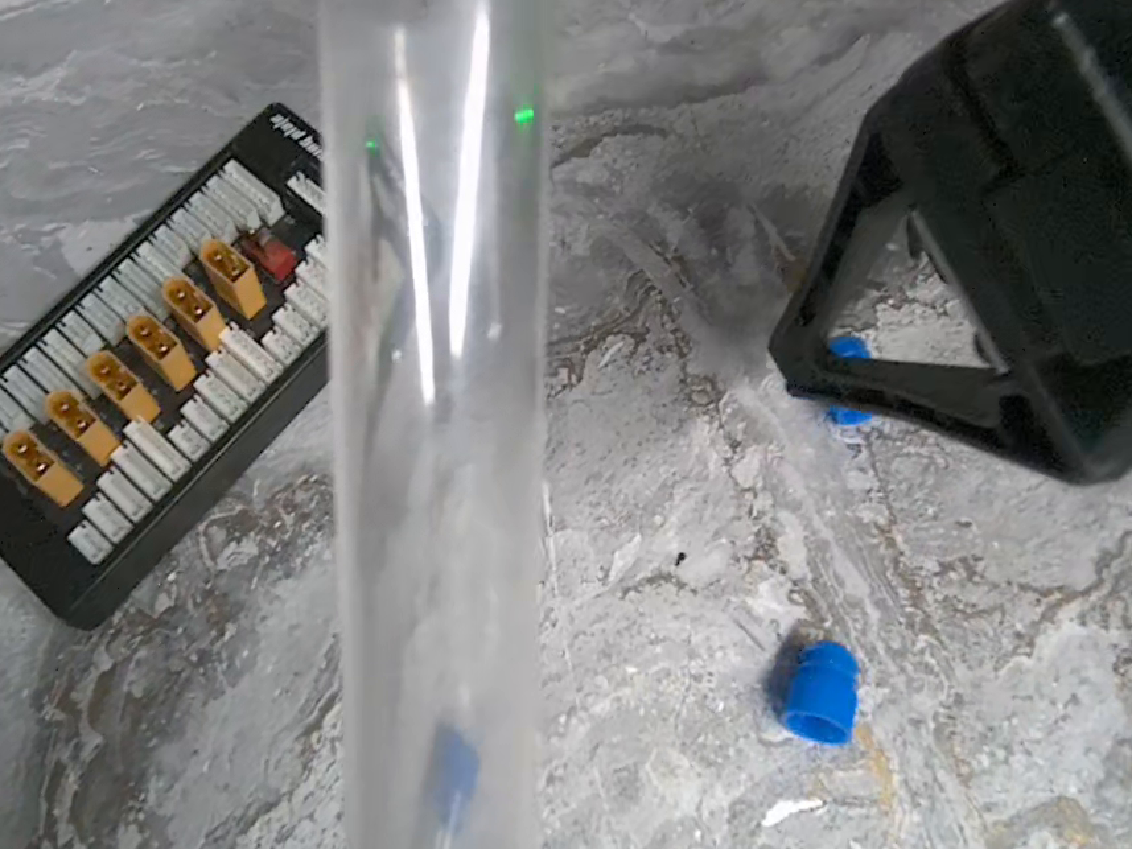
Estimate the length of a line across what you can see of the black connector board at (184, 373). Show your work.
Actual size ~ 6.8 cm
Edges: (90, 273), (258, 452)
Size in pixels = sqrt((258 - 90)**2 + (452 - 273)**2) = 245 px
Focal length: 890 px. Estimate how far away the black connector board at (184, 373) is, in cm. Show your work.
Depth = focal length * actual size / size in pixels = 890 * 6.8 / 245 = 24.7 cm
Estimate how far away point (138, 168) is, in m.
0.285
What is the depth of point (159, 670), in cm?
23.0
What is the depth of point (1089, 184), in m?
0.142
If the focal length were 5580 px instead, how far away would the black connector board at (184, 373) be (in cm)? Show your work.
Depth = focal length * actual size / size in pixels = 5580 * 6.8 / 245 = 154.9 cm
